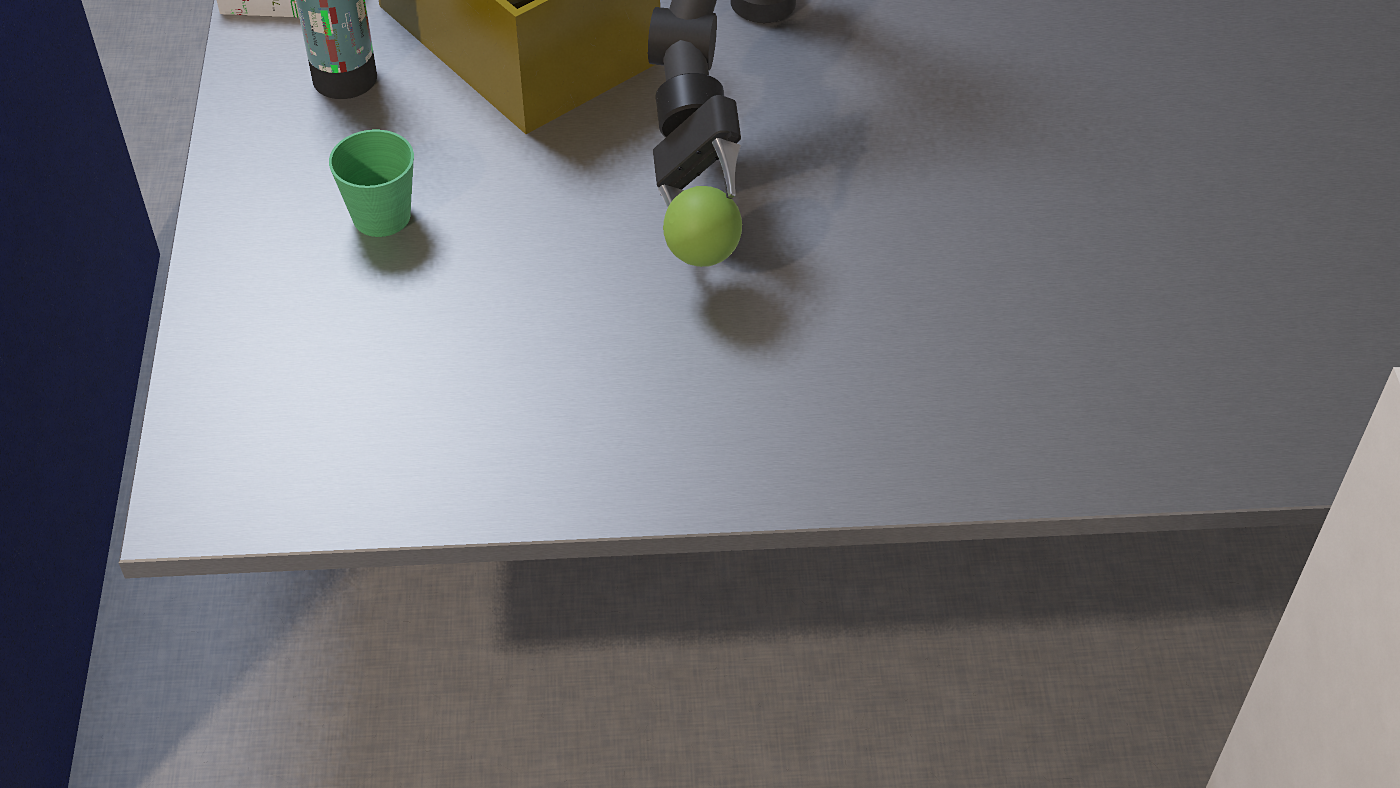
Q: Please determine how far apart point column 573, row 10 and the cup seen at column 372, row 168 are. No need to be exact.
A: approx 0.3 meters
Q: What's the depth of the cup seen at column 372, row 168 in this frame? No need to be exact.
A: Around 2.0 meters.
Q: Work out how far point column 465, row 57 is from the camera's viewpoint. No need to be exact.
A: I'd say 2.2 meters.
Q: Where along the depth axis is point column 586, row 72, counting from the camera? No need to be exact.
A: Looks like 2.1 meters.
